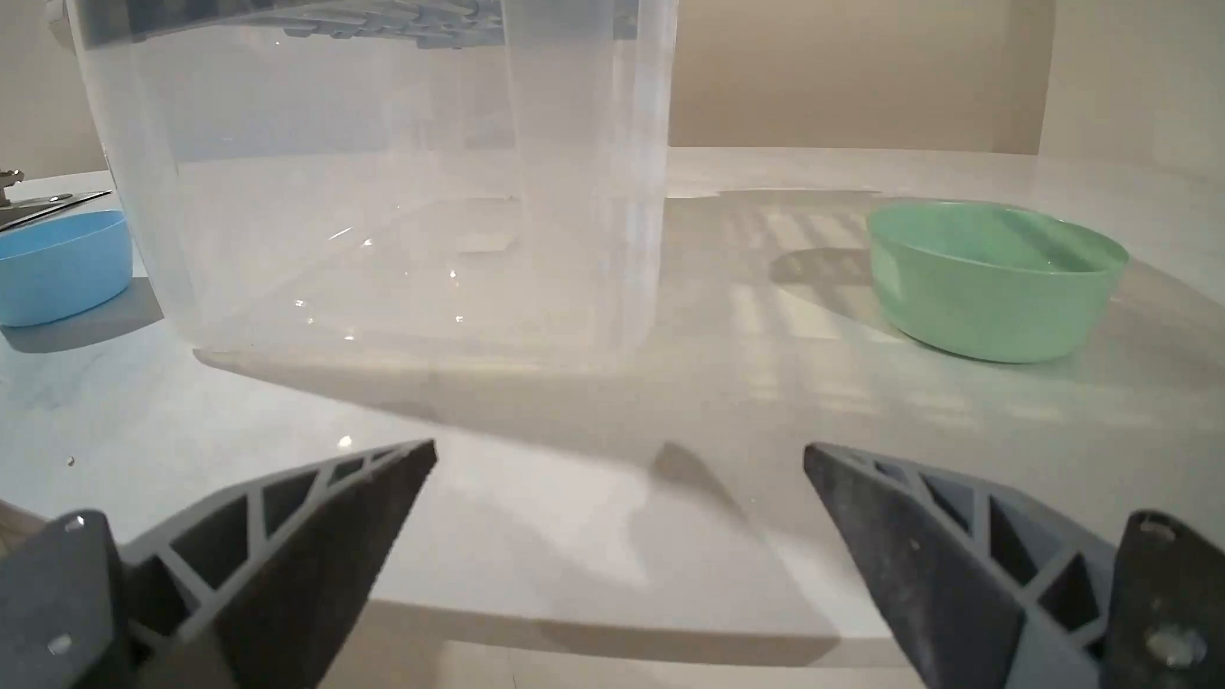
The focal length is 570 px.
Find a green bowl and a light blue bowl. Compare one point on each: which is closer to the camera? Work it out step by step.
Green bowl: pixel (997, 283), depth ~ 20.9 cm
Light blue bowl: pixel (79, 243), depth ~ 28.9 cm
Depths: 20.9 < 28.9
Answer: green bowl
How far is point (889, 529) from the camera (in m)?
0.08
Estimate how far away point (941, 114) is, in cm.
111.7
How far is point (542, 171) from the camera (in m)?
0.20
